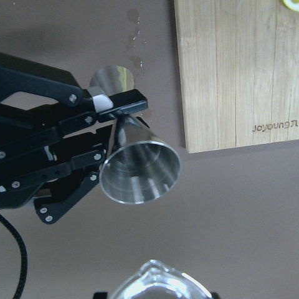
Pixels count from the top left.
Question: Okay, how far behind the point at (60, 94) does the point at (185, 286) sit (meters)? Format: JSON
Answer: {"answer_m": 0.04}

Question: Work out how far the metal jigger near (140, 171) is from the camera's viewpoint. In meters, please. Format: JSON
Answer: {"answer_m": 0.19}

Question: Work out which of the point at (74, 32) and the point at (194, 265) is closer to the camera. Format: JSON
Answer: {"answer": "point at (74, 32)"}

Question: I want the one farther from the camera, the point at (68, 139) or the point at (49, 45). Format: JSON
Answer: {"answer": "point at (49, 45)"}

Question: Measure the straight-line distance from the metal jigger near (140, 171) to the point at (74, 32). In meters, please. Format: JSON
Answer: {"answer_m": 0.23}

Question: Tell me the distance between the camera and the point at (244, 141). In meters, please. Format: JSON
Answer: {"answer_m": 0.39}

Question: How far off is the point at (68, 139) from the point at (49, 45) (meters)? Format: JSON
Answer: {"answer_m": 0.19}

